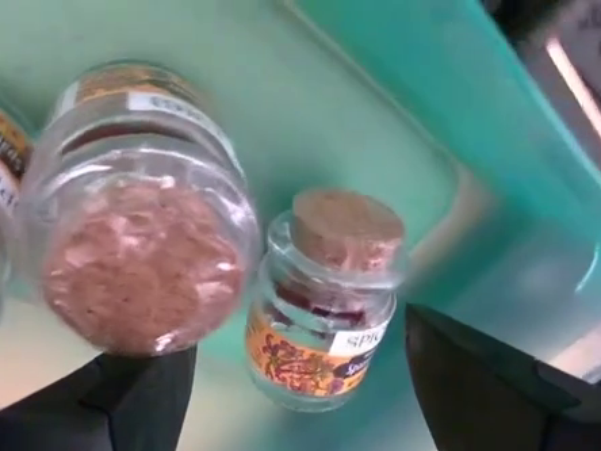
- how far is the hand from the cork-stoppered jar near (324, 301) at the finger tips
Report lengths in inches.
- 0.3 in.
